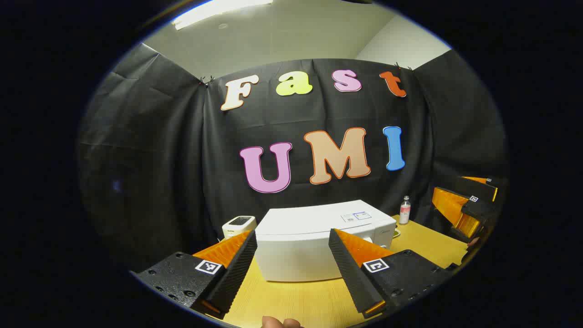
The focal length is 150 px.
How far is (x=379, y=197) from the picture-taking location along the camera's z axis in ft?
2.452

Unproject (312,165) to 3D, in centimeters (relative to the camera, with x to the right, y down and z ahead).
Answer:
(11.2, -1.0, 77.3)

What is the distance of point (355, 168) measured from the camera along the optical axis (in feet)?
2.487

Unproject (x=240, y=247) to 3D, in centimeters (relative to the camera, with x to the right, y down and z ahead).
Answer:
(-4.3, 7.8, 10.2)

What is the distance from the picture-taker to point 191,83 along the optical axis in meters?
0.709

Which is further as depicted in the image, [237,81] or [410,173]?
[237,81]

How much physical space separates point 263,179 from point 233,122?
439mm

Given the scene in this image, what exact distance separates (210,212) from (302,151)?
72.1 centimetres

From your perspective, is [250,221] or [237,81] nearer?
[250,221]

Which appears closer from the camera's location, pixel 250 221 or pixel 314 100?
pixel 250 221

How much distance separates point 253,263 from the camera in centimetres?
45.9

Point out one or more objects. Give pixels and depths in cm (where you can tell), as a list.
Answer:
- shut white microwave (319, 239): 30.8 cm
- wooden table (291, 300)

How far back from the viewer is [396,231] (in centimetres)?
52.9

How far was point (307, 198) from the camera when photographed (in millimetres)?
772

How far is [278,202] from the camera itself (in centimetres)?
77.7

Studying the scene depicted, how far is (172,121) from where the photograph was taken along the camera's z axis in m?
0.601

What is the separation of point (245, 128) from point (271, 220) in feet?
1.997

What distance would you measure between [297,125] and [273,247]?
26.81 inches
